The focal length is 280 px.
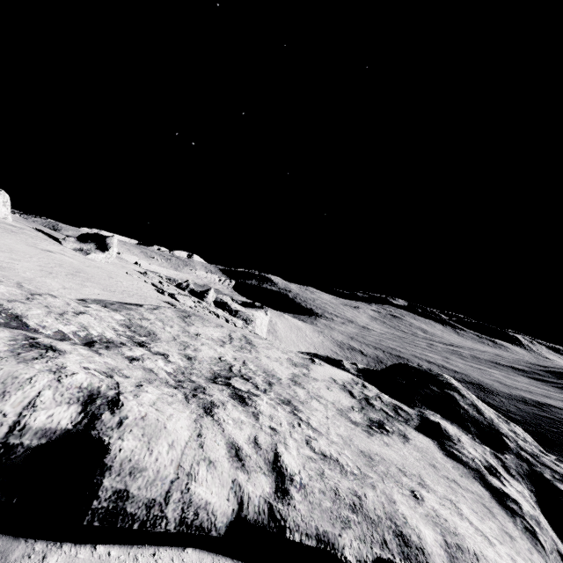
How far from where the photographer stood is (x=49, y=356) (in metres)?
3.98

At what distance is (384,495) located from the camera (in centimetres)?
537

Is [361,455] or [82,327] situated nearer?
[82,327]

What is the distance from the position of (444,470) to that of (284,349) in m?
7.31

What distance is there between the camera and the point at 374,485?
18.1 feet

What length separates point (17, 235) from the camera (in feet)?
49.8

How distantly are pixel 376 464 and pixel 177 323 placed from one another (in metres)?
7.85

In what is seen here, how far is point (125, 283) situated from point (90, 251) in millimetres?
6434

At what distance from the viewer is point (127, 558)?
9.79 feet

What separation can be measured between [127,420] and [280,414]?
3616 millimetres

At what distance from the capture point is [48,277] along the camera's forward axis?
10.6 metres

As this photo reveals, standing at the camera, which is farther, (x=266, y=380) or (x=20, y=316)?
(x=266, y=380)

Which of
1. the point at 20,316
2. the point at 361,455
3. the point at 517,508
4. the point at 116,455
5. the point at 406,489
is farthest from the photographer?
the point at 517,508

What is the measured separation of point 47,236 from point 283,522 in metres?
25.7

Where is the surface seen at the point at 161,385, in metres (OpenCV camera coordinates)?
(-2.25, 1.95, 5.27)

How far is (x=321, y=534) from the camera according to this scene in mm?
4051

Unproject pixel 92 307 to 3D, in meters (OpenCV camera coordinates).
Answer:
(-5.61, 0.77, 8.37)

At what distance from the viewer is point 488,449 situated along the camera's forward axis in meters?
10.1

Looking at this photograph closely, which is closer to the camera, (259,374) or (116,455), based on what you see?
(116,455)

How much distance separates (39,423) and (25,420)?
130 millimetres

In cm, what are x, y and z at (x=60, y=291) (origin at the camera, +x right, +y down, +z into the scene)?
(-765, 35, 973)

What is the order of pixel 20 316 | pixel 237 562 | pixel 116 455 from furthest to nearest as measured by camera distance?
pixel 20 316 > pixel 237 562 > pixel 116 455

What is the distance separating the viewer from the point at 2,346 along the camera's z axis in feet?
12.6
